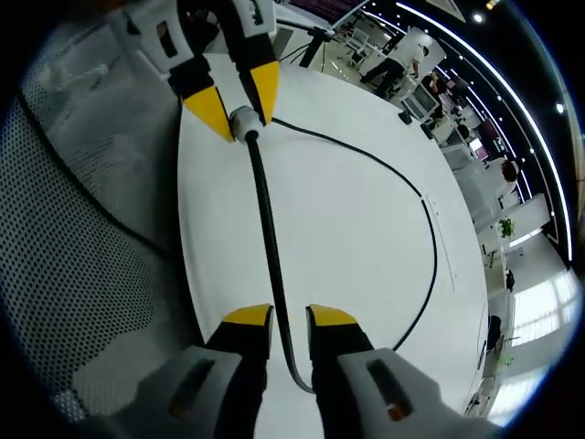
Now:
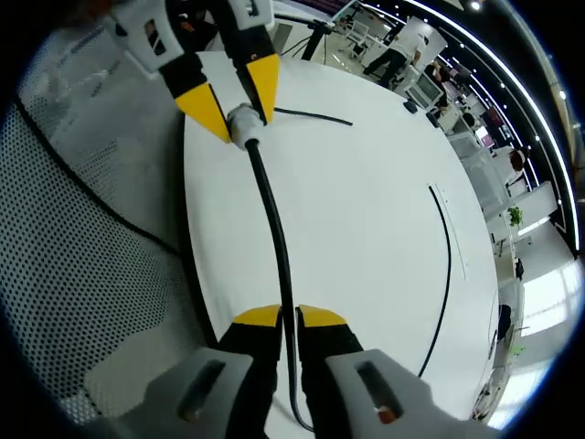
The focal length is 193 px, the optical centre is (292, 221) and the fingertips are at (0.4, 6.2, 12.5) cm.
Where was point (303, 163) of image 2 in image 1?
[297, 172]
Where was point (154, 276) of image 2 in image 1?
[143, 277]
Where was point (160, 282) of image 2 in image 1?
[149, 283]
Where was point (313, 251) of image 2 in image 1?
[302, 256]
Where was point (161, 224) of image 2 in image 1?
[151, 225]
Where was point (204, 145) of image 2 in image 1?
[201, 147]
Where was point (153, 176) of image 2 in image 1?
[146, 176]
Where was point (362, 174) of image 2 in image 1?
[354, 184]
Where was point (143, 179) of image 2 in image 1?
[136, 179]
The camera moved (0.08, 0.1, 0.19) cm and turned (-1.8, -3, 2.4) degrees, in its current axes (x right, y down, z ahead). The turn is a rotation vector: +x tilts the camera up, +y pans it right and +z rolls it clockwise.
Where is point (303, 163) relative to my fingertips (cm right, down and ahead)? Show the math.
In image 1: (297, 172)
Lens distortion: small
Without the rotation = (297, 172) rotated by (1.8, 3, -2.4) degrees = (305, 165)
Shift in x = 305 - 303 = 2 px, too small to triangulate
Depth by eye ≈ 26.2 cm
Right of the camera ≈ 1.6 cm
Down from the camera ≈ -8.2 cm
Offset = (right, down, depth) - fingertips = (1.6, -8.2, 26.2) - (0.4, 6.2, 12.5) = (1.2, -14.4, 13.7) cm
Is that point where the fingertips would close? no
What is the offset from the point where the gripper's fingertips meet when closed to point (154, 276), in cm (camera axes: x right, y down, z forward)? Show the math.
In image 1: (143, 277)
Lens distortion: too large to triangulate
Depth by eye ≈ 13.1 cm
Right of the camera ≈ -12.0 cm
Down from the camera ≈ 4.8 cm
Offset = (right, down, depth) - fingertips = (-12.0, 4.8, 13.1) - (0.4, 6.2, 12.5) = (-12.4, -1.4, 0.6) cm
Is that point where the fingertips would close? no
